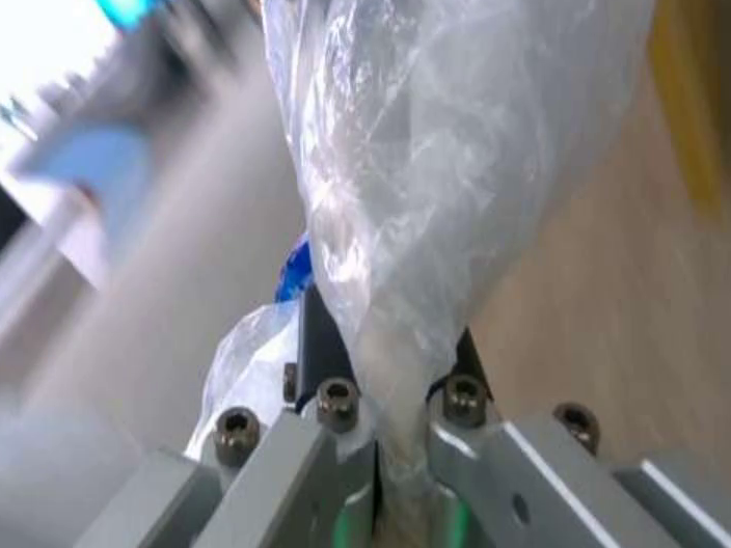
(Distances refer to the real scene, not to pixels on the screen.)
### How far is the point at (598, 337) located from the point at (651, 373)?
Roughly 67mm in a straight line.

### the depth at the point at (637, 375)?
I'd say 525mm.

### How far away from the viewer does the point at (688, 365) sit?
It's roughly 500mm from the lens.

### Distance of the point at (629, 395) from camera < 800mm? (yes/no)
yes

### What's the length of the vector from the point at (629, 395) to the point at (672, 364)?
Around 44mm.

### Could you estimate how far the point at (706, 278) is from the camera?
About 538mm.

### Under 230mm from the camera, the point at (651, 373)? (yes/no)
no

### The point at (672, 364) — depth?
Roughly 509mm.

